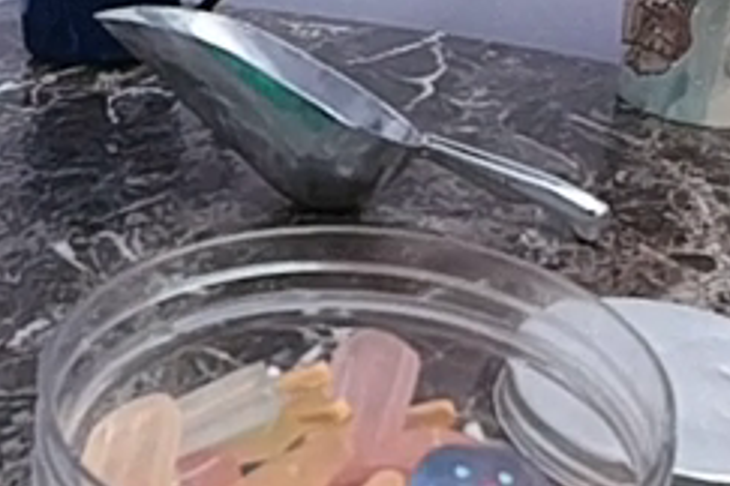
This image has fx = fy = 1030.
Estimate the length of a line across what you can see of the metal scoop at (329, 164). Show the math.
Physical size ≈ 4.4 cm
Edges: (307, 209), (366, 91)
Apparent size = √((366 − 307)² + (209 − 91)²) = 132 px
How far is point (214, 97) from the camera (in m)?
0.31
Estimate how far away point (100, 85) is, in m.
0.47
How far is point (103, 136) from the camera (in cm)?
39.9
